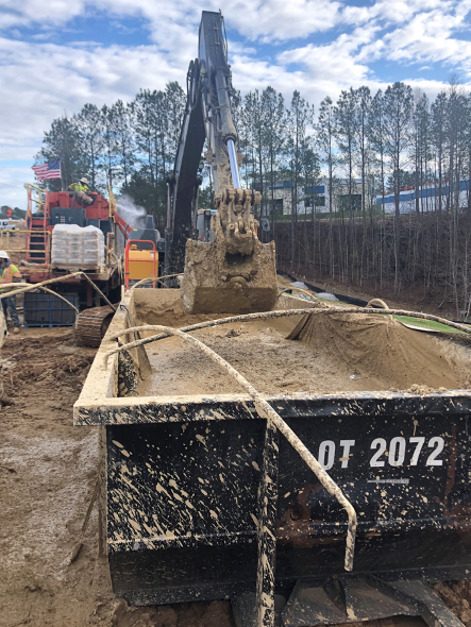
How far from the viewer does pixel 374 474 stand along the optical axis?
208 centimetres

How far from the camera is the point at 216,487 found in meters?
1.99

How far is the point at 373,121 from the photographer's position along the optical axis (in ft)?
118

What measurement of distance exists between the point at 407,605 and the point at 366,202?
4045cm

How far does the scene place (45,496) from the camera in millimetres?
3453

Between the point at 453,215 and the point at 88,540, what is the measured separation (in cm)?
3647

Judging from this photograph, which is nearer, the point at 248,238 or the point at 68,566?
the point at 68,566

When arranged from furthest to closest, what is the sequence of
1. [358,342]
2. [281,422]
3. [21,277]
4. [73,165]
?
1. [73,165]
2. [21,277]
3. [358,342]
4. [281,422]

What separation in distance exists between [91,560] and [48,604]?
379mm

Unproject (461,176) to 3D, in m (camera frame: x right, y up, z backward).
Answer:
(18.30, 11.03, -37.03)

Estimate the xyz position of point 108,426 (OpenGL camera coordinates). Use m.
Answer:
(-0.52, -0.47, -1.88)

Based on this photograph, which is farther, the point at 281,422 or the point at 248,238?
the point at 248,238

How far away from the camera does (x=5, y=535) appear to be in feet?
9.68

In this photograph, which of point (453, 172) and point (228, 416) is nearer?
point (228, 416)

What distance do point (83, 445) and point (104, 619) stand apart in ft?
7.73

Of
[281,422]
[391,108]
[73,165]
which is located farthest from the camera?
[73,165]

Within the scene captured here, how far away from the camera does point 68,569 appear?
262 cm

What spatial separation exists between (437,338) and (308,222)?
39.9 meters

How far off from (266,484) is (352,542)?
21.0 inches

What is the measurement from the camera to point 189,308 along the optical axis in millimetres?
5638

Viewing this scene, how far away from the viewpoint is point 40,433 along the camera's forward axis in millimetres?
4680

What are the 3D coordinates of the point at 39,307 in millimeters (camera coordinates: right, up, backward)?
(-4676, 139, -10865)

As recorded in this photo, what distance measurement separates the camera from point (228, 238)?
16.6 ft
